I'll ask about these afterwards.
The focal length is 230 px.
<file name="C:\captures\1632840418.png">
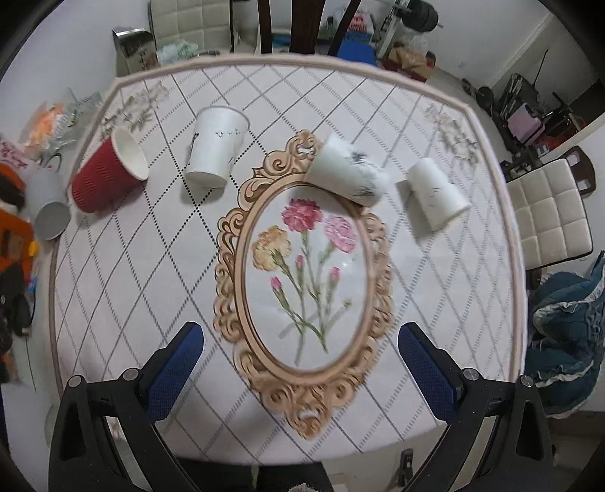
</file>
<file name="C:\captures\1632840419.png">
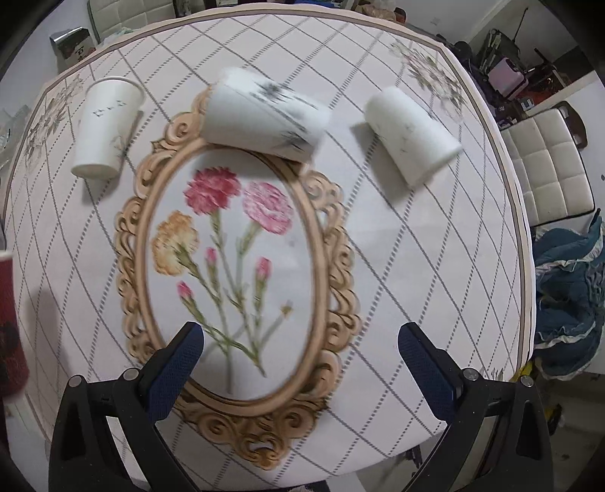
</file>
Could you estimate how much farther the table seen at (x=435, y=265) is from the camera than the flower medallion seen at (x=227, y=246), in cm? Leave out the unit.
3.1

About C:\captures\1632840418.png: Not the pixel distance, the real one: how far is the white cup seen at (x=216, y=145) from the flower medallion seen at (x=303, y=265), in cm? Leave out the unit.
17.2

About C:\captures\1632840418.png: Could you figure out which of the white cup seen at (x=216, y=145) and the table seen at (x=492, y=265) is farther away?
table

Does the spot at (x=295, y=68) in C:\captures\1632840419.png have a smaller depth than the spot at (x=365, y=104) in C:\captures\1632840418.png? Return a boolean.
True

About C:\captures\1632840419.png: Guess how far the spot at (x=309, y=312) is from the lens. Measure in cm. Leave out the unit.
19.0

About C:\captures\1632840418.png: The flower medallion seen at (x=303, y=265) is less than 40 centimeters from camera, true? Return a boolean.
True

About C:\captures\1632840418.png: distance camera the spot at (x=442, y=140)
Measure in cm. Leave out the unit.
35.7

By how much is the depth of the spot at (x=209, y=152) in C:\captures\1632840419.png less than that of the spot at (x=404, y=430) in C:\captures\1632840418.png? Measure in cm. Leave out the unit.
5.5

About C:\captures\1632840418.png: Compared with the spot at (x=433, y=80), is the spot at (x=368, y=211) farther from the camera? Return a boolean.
False

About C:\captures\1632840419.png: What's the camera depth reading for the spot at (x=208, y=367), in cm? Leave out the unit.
17.3

